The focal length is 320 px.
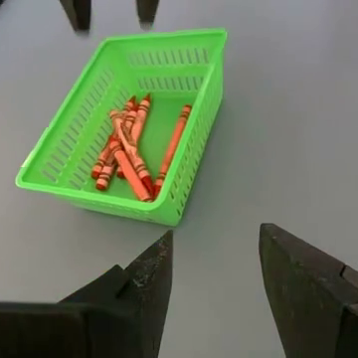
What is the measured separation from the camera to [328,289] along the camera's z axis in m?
0.06

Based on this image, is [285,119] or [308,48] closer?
[285,119]

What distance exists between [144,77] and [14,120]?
0.17m

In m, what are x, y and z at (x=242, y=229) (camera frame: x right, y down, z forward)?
(0.042, 0.033, 0.211)

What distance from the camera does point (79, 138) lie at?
0.827 feet

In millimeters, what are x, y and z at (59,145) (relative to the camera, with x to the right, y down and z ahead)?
(-87, -24, 234)

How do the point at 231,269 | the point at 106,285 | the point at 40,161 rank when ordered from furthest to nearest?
the point at 40,161 > the point at 231,269 > the point at 106,285

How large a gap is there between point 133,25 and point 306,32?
0.659 ft

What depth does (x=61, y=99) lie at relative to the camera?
34.9cm

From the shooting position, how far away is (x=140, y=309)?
61 millimetres

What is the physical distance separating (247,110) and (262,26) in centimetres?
11.0

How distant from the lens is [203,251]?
0.687 feet

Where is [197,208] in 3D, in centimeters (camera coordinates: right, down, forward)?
(1.3, 2.1, 22.8)

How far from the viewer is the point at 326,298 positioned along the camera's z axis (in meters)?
0.06

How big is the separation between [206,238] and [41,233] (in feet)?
0.45

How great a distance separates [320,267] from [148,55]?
0.790 ft

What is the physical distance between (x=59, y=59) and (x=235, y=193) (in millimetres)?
294

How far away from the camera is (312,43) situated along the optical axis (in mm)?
286

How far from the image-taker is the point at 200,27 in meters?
0.35

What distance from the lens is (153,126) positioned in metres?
0.28

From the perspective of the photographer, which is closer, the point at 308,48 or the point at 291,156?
the point at 291,156

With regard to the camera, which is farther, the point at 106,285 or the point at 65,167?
the point at 65,167

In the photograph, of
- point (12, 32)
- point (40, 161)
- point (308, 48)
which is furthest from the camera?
point (12, 32)
